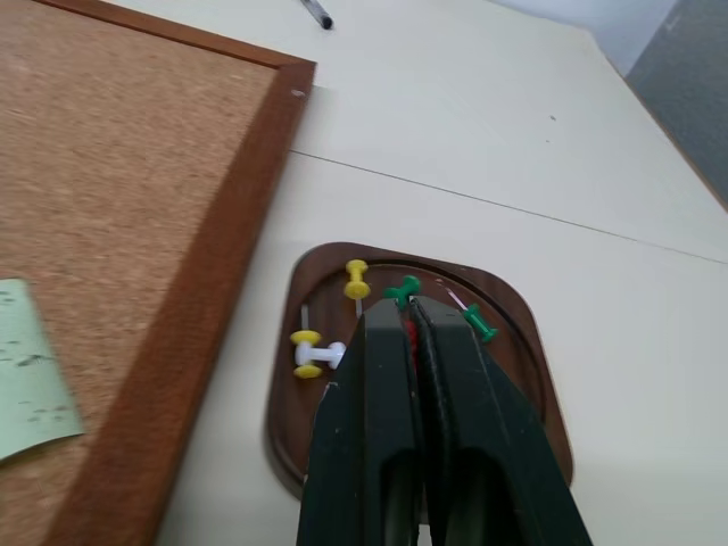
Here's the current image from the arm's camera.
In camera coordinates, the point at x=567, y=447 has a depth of 0.14 metres.
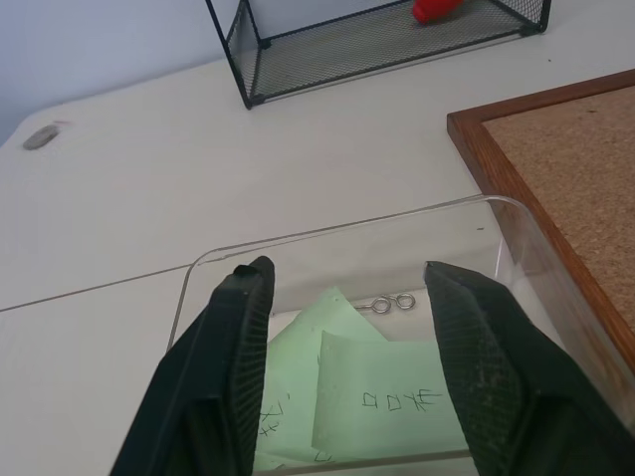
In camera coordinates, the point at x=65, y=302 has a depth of 0.27 metres.
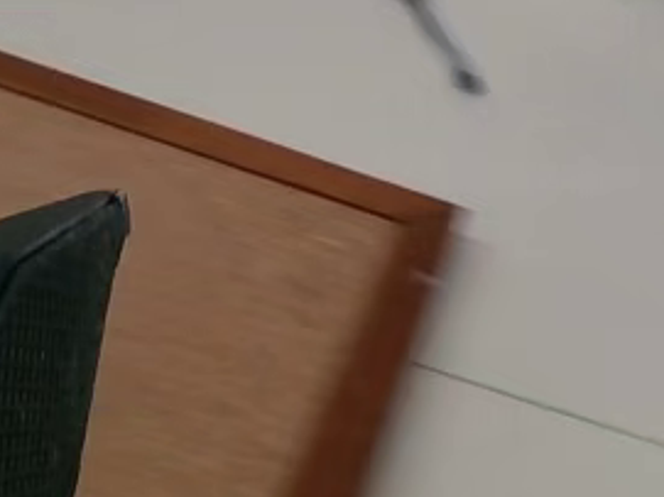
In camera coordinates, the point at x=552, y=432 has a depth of 0.27 metres.
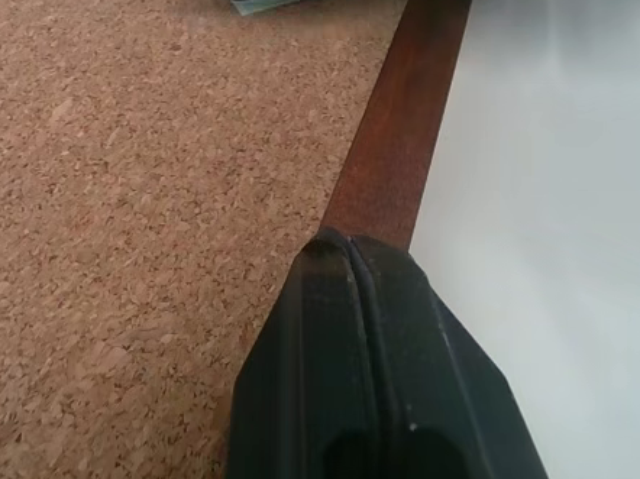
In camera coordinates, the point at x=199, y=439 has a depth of 0.09 metres.
